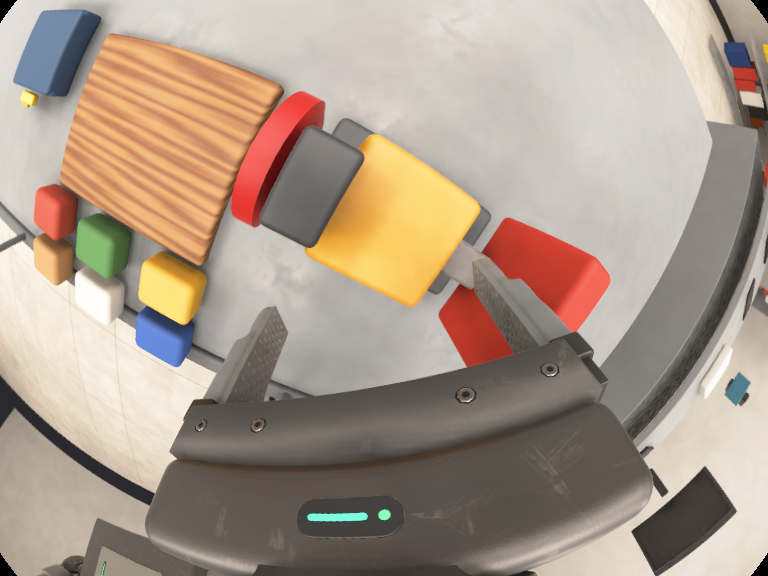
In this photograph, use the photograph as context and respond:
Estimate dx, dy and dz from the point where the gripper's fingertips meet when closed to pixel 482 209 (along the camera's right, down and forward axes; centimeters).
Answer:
(11.6, -9.4, 14.3)

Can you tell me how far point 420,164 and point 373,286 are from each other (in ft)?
0.25

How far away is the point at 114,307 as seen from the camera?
263 millimetres

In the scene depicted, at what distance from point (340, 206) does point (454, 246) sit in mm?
71

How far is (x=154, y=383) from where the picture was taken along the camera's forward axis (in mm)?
1387

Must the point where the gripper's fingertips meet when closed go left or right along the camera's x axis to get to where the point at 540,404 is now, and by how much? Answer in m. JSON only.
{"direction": "right", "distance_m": 0.037}

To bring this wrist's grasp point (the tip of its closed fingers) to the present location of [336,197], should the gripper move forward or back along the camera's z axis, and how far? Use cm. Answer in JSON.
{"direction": "back", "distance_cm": 3.8}

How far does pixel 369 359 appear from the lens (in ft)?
1.26

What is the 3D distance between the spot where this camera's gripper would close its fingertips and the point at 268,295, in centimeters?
22.0

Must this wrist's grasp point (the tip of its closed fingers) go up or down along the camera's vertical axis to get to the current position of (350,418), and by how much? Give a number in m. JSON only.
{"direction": "down", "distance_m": 0.023}

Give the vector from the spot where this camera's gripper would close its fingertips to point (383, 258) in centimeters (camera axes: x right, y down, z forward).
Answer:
(0.5, -2.3, 0.8)

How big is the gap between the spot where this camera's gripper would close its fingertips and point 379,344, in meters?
0.23

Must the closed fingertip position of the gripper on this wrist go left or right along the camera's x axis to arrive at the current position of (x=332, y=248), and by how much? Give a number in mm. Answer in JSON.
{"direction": "left", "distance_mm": 23}

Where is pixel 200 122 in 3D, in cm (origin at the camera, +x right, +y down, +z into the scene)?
(-18.9, -17.0, 21.1)

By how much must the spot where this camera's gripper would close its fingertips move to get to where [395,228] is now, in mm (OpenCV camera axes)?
(12, -39, 1)

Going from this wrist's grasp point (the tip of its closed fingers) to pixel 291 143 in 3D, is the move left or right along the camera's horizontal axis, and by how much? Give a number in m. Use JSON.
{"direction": "left", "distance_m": 0.040}

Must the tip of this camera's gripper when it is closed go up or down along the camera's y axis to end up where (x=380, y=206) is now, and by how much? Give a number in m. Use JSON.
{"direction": "up", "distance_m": 0.050}

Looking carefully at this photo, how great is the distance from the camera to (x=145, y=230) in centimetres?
24.5

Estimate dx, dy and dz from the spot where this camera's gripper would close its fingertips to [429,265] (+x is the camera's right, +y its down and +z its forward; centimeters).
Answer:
(3.2, -2.0, 1.4)

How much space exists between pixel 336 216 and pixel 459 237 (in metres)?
0.07
